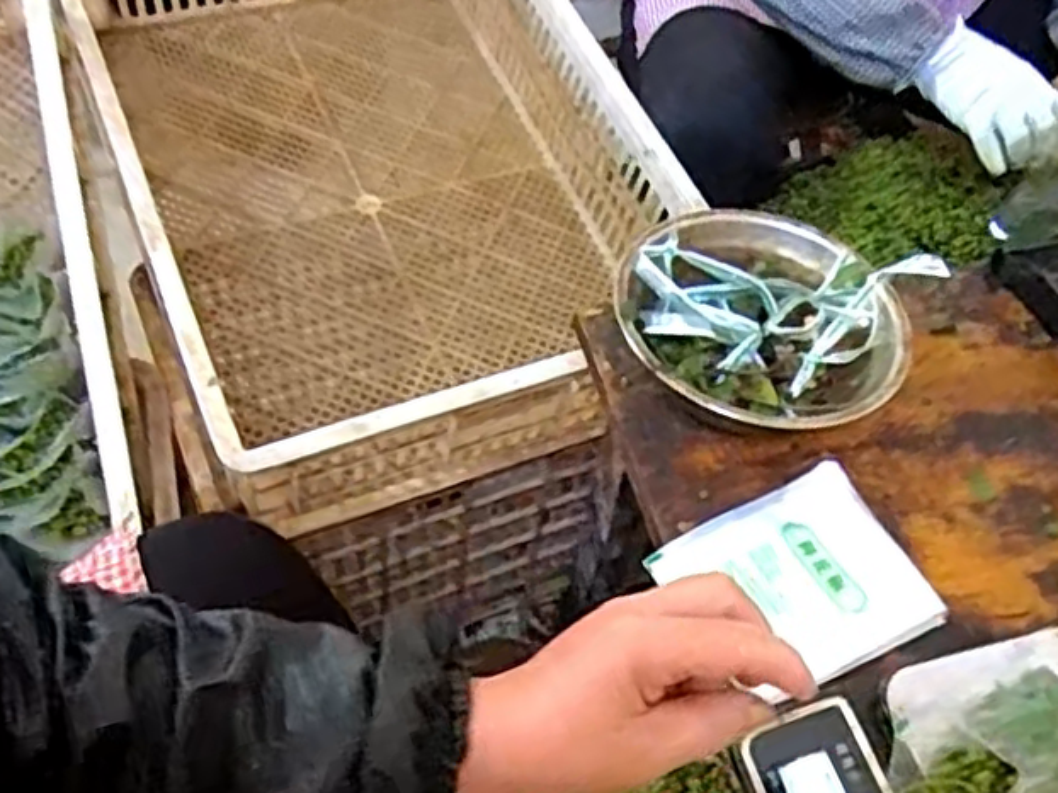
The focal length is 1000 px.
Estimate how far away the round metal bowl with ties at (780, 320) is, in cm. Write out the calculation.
Opposite edges: (613, 288), (910, 363)
True size ≈ 20.5 cm
Size in the image = √((910 - 613)² + (363 - 288)²) = 306 px
Depth = focal length × true size / size in the image = 1000 × 20.5 / 306 = 67.0 cm
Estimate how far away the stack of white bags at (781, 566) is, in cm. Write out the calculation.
Opposite edges: (656, 585), (853, 483)
True size ≈ 13.0 cm
Size in the image = √((853 - 656)² + (585 - 483)²) = 222 px
Depth = focal length × true size / size in the image = 1000 × 13.0 / 222 = 58.6 cm
